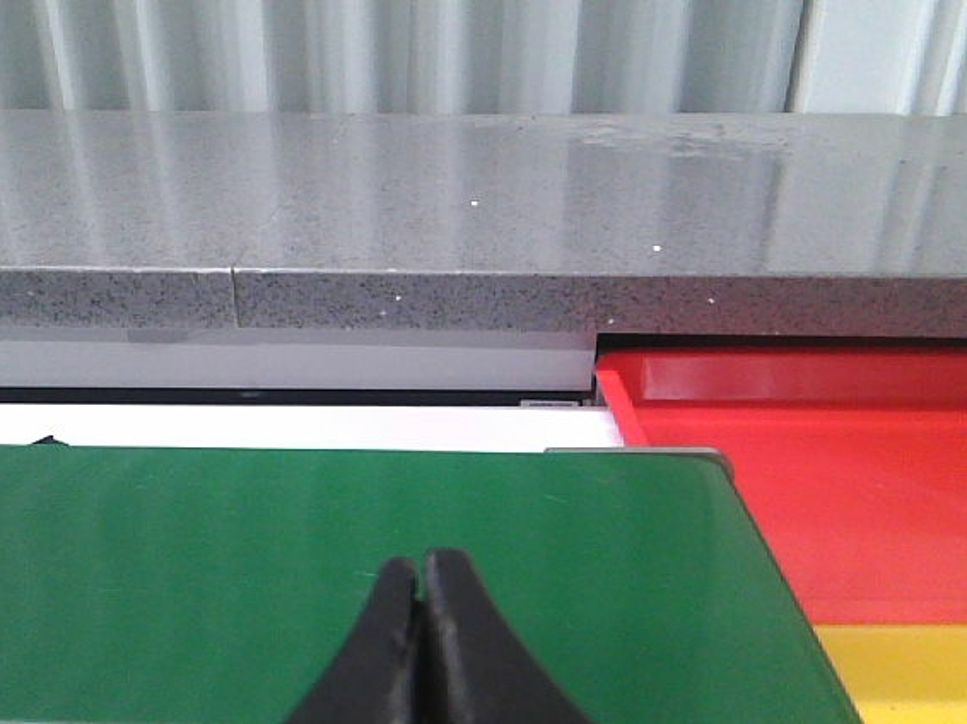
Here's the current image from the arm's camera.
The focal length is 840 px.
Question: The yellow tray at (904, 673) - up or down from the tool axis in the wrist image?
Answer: down

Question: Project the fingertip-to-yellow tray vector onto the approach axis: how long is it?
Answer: 0.170 meters

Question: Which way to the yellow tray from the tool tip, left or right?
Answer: right

